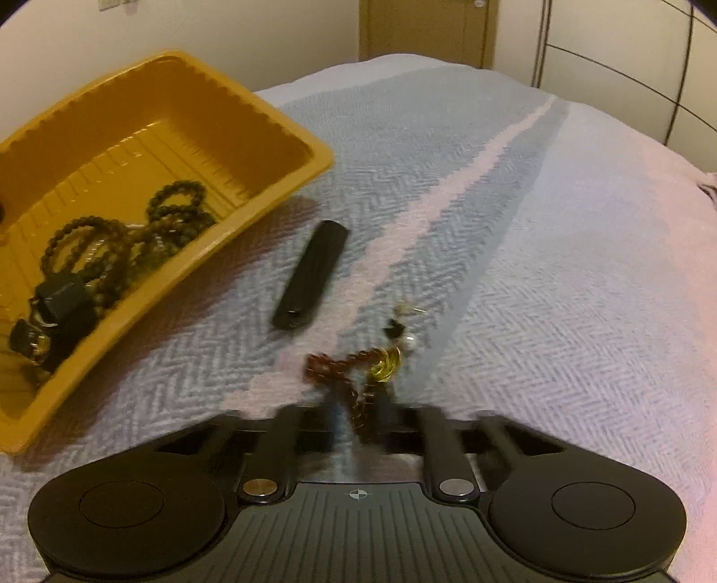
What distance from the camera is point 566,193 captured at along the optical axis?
0.959ft

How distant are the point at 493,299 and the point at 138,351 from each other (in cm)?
20.0

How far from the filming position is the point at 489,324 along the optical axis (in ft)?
0.58

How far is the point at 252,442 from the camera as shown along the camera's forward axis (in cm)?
7.9

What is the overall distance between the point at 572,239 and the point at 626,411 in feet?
0.51

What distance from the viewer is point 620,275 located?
0.684 ft

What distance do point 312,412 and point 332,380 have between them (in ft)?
0.19

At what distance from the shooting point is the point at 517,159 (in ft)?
1.10

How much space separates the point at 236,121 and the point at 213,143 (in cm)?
3.4

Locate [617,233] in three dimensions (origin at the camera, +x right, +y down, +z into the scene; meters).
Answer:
(0.259, -0.079, 0.253)

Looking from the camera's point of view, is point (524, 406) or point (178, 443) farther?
point (524, 406)

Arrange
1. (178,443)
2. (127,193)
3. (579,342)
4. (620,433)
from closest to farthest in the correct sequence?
1. (178,443)
2. (620,433)
3. (579,342)
4. (127,193)

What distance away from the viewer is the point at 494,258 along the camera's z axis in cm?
21.3

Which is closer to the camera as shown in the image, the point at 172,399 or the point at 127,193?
the point at 172,399

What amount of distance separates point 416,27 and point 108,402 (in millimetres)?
2360

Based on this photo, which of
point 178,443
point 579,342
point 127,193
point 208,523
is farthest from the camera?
point 127,193

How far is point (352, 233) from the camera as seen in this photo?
22.3 centimetres

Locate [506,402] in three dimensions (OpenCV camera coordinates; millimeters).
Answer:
(71, 43, 145)

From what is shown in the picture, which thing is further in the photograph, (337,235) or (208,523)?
(337,235)

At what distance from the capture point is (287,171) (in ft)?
0.75

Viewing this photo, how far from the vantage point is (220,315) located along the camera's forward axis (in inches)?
6.78

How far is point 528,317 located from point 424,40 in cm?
223.3

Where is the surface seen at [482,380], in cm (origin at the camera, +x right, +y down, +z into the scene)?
(6.1, 3.3, 15.4)
